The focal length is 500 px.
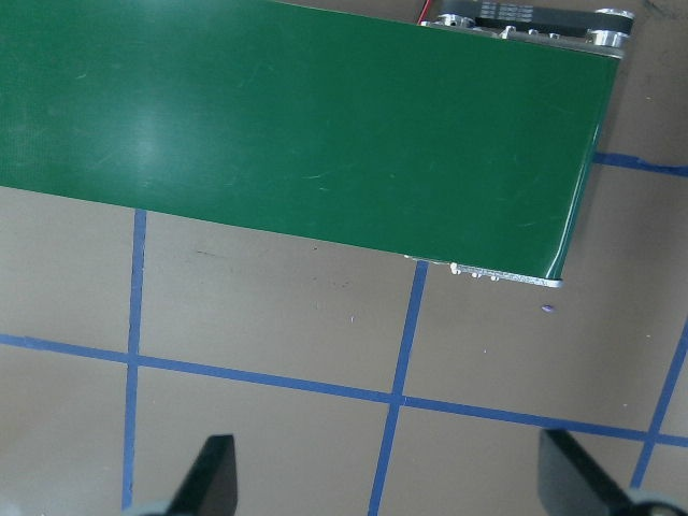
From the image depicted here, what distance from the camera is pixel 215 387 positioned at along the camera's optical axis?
46.8 centimetres

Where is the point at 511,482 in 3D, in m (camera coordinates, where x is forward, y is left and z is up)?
(0.481, -0.158, -0.218)

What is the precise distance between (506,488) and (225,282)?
0.335 meters

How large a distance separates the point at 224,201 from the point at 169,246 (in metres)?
0.118

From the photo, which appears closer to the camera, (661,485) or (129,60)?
(129,60)

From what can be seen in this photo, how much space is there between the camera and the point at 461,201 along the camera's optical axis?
340 millimetres

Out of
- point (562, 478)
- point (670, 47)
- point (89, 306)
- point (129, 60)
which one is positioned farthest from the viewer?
point (89, 306)

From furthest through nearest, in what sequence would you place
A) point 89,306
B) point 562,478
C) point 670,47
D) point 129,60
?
point 89,306
point 670,47
point 129,60
point 562,478

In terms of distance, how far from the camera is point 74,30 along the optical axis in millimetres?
325

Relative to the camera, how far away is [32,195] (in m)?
0.430

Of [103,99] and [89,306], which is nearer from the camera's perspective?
[103,99]

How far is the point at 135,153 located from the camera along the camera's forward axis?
341 millimetres

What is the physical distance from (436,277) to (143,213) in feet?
0.855

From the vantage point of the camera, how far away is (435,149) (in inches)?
13.10

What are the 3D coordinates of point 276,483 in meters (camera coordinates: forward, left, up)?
(0.491, 0.071, -0.224)

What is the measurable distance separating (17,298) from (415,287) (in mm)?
362

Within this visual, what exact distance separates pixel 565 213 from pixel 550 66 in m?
0.097

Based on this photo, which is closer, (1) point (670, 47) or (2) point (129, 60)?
(2) point (129, 60)

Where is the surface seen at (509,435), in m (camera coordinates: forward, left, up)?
(0.468, -0.151, -0.169)

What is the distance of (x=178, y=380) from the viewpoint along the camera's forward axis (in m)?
0.467

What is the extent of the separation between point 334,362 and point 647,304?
0.918 ft

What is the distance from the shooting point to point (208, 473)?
121mm

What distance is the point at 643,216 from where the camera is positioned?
413 mm
